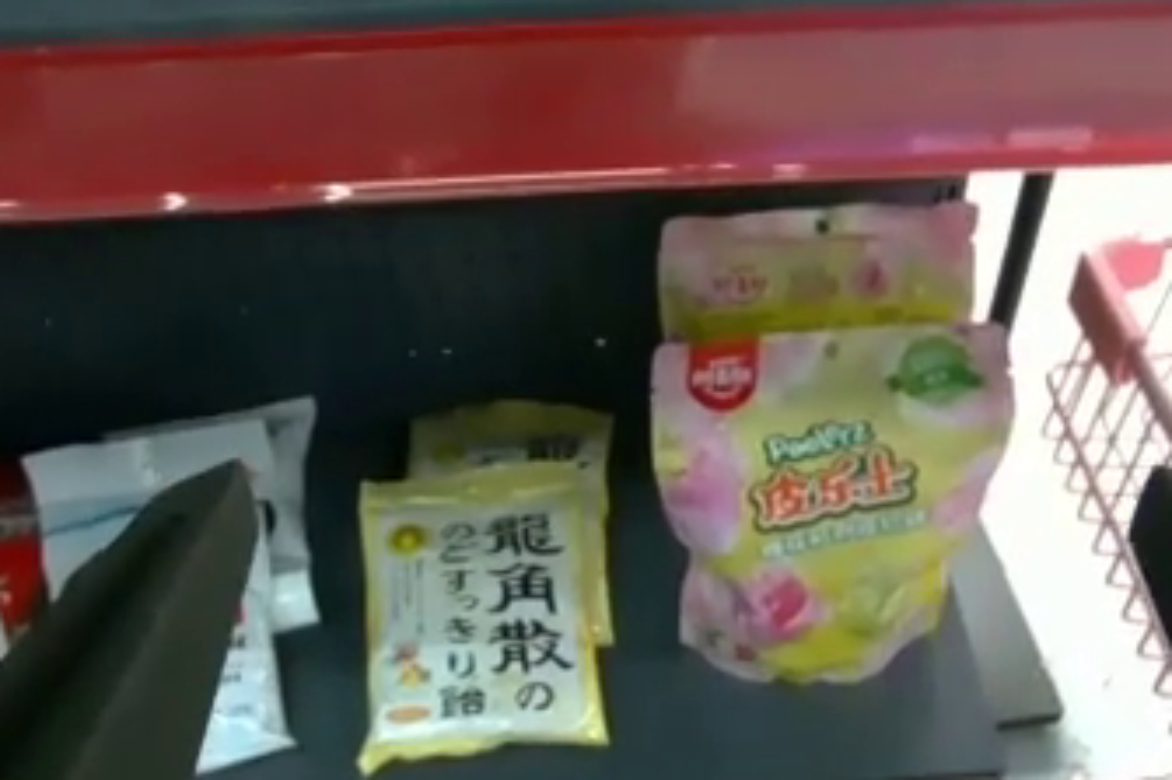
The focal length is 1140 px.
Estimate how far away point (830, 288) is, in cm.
59.9
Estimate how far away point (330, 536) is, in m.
0.713
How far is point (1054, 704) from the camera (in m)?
1.224
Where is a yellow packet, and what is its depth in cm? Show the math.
Pixel: (477, 536)
Edges: (370, 625), (583, 607)
Span in the image = sqrt((583 - 370)^2 + (625 - 607)^2) = 214 px
Physical span: about 12.1 cm
Distance = focal length * physical span / span in the image = 1140 * 12.1 / 214 = 64.5 cm
